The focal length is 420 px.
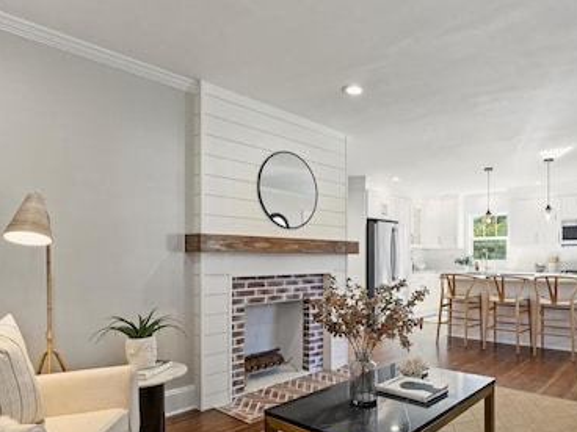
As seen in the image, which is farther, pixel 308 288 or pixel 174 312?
pixel 308 288

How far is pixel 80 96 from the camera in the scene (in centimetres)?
315

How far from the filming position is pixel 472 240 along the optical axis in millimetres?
8073

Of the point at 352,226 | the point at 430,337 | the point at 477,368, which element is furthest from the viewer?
the point at 352,226

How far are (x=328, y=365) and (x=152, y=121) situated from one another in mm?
2730

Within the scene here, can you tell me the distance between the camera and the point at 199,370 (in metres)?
3.35

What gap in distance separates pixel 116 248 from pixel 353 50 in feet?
6.73

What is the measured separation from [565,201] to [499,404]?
486 centimetres

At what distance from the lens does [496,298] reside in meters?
5.05

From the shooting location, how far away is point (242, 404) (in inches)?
133

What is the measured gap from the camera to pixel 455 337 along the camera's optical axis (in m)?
5.59

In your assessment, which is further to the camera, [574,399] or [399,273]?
[399,273]

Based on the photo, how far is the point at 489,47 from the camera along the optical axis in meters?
2.53

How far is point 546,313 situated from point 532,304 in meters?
0.26

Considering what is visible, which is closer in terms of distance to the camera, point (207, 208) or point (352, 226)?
point (207, 208)

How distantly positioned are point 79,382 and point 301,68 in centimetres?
233

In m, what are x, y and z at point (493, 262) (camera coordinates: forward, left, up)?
(7.62, -3.98, -0.89)

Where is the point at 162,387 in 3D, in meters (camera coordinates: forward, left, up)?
(2.77, 0.76, -1.08)

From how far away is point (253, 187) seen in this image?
12.5 ft

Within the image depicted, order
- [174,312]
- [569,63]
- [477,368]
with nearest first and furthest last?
[569,63]
[174,312]
[477,368]

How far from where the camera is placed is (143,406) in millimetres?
2698

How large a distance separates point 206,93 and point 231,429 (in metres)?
2.50

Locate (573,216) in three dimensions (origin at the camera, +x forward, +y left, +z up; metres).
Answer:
(6.32, -4.73, 0.01)
